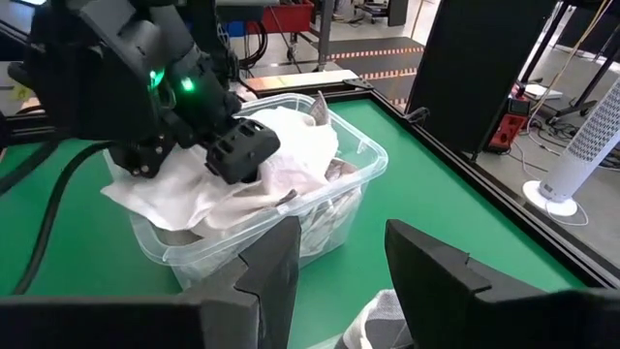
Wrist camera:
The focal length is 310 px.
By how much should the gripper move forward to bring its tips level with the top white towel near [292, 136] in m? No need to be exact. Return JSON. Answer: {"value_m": 0.21}
